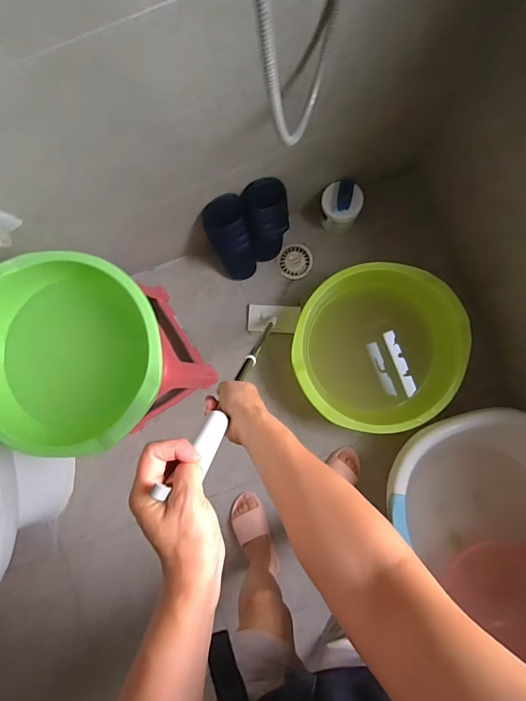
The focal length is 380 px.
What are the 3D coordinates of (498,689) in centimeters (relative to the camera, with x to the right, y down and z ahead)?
(11.3, 16.3, 18.4)

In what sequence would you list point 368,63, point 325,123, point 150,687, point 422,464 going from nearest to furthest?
1. point 150,687
2. point 368,63
3. point 325,123
4. point 422,464

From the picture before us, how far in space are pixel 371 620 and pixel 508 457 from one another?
39.81 inches

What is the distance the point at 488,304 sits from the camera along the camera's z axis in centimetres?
110.9

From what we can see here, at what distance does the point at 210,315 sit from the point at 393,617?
41.72 inches

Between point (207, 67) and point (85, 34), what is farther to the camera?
point (207, 67)

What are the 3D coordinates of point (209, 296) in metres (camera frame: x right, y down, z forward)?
(-0.172, -0.174, 1.234)

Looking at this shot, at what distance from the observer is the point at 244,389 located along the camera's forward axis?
1.529 ft

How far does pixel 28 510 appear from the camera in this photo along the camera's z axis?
1.158 meters

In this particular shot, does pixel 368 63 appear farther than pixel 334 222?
No

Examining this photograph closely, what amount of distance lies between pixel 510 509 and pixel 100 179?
1341mm

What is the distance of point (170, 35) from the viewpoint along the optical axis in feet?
1.624

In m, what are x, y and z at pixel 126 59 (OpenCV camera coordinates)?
(-0.185, -0.395, 0.516)

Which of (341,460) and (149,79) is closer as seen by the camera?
(149,79)

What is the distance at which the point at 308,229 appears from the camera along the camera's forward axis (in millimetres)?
1205

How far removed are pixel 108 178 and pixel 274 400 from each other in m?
0.741

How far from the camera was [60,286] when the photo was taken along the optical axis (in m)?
0.816

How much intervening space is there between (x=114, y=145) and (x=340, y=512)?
0.715 meters

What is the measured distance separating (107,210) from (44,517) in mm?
952

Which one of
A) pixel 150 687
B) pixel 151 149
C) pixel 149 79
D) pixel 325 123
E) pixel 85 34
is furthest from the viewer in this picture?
pixel 325 123

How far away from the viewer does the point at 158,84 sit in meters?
0.574

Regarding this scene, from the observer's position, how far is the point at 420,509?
1.142 m

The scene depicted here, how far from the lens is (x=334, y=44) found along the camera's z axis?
1.903 feet
